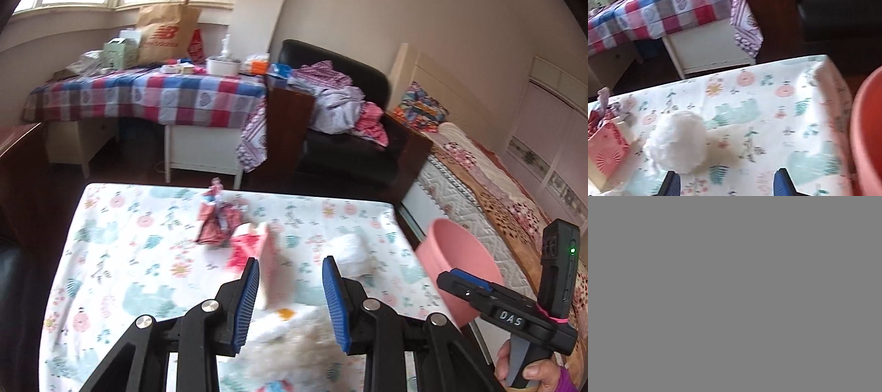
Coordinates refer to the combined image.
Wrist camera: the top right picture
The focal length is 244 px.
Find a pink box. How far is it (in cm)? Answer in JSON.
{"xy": [604, 152], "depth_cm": 26.3}
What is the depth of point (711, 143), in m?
0.26
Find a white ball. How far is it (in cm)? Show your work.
Position in the image: (677, 145)
Endpoints: (648, 141), (706, 143)
Size in pixels = √((706 - 648)² + (143 - 141)²) = 58 px
Actual size ≈ 5.7 cm
Distance from the camera = focal length × actual size / size in pixels = 244 × 5.7 / 58 = 24.0 cm
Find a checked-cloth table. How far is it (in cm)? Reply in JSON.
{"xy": [666, 10], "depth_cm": 90.6}
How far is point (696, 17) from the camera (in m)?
0.93
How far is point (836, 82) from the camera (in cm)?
29.4
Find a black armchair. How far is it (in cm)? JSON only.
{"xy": [860, 10], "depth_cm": 72.6}
